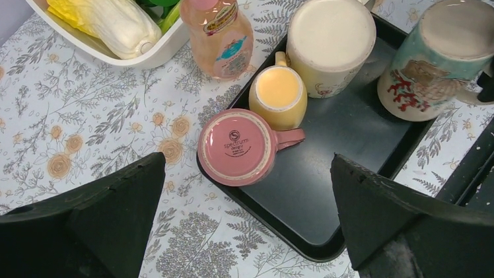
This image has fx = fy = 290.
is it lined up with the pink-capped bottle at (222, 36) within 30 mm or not no
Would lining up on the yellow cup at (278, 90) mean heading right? yes
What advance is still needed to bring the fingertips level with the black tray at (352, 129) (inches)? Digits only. 7.1
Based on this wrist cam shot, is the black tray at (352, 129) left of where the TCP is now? no
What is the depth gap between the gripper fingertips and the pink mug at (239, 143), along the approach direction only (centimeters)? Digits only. 10.3
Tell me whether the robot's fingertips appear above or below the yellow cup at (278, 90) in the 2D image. below
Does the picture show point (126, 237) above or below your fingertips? below
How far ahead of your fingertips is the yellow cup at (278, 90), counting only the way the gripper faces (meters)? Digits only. 0.160
